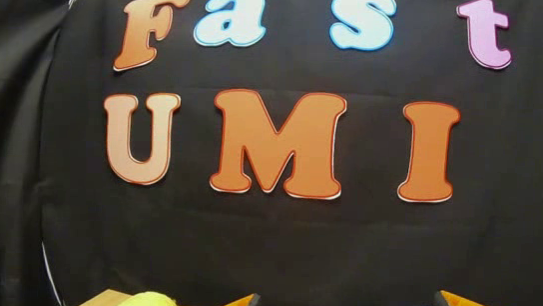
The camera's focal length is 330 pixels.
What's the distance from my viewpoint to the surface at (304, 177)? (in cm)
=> about 83.1 cm
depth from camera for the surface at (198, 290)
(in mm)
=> about 876 mm
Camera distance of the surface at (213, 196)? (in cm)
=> about 87.7 cm
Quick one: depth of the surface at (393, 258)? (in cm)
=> about 78.0 cm
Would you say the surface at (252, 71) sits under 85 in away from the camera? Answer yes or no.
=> yes
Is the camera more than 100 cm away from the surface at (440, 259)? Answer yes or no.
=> no
